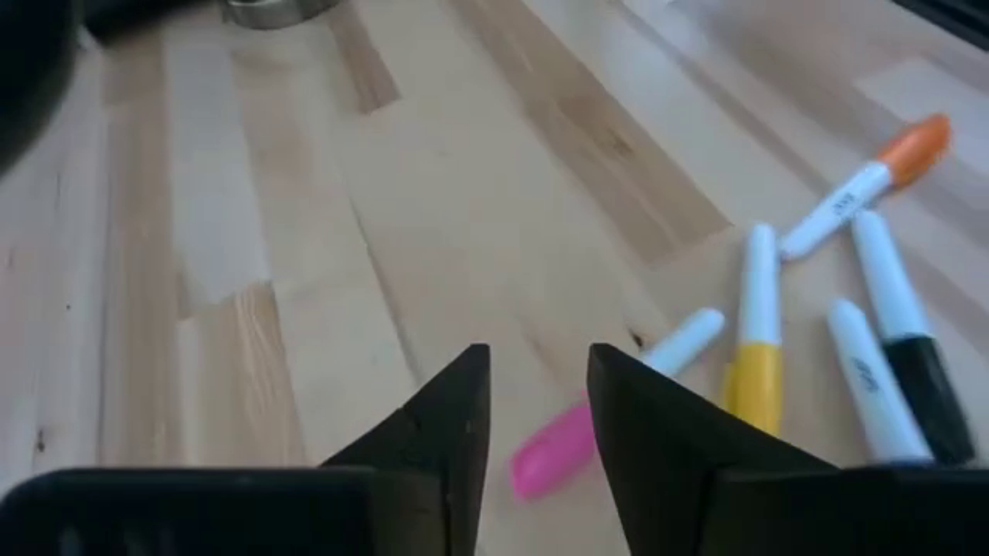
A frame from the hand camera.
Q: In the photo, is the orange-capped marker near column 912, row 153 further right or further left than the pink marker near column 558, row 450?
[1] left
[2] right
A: 2
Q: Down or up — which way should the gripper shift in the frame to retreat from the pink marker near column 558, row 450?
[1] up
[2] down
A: 1
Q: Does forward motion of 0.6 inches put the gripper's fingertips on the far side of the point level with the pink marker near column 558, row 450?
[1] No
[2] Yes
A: 1
